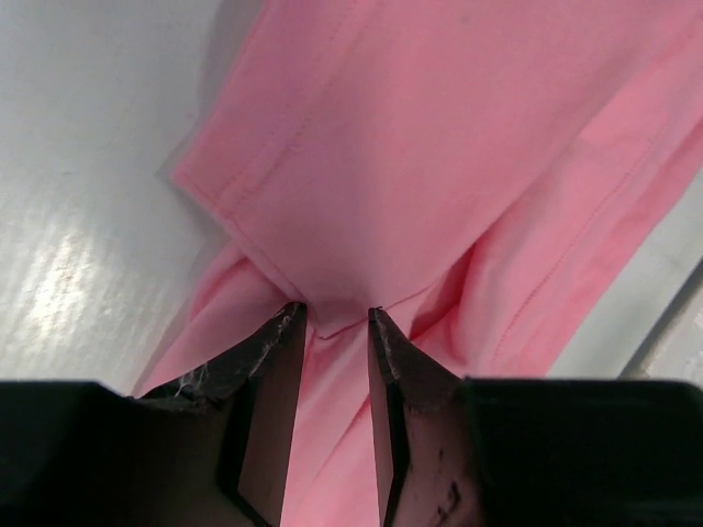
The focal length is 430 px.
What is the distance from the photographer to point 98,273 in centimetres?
13.0

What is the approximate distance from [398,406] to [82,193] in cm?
10.8

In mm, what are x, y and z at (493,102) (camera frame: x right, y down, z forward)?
(48, -56, 146)

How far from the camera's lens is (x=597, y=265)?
214 millimetres

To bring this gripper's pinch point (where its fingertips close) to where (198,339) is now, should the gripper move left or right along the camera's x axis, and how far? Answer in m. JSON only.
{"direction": "left", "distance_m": 0.046}

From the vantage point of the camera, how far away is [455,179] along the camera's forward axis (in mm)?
152

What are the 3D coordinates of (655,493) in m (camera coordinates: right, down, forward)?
(0.021, 0.016, 0.029)

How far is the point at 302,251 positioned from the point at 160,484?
9.9cm

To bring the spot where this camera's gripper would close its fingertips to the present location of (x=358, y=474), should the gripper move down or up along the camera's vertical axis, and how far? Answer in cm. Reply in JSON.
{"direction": "down", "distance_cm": 8.1}

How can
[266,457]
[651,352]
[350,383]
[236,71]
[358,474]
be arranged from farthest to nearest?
1. [651,352]
2. [358,474]
3. [350,383]
4. [236,71]
5. [266,457]

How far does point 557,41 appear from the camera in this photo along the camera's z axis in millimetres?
145

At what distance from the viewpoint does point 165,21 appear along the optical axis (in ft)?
0.37

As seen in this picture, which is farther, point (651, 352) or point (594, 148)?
point (651, 352)

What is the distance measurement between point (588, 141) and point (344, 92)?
111mm

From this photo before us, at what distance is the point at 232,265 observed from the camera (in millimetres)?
144

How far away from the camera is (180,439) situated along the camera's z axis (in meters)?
0.05

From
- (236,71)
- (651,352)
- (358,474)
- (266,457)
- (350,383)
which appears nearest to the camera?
(266,457)

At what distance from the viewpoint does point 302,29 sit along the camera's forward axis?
4.62 inches

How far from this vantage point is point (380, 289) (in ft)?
0.51

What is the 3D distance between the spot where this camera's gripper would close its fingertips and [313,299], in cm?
0.9

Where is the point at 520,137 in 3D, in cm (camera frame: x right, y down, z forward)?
(6.1, -4.7, 15.4)

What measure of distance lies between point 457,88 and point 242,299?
9.9 cm

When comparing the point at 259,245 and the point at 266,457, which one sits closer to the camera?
the point at 266,457

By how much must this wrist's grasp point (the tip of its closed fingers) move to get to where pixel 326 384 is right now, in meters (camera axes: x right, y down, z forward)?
(-0.003, 0.028, 0.013)

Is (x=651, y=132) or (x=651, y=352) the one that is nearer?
(x=651, y=132)

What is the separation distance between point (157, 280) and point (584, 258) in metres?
0.19
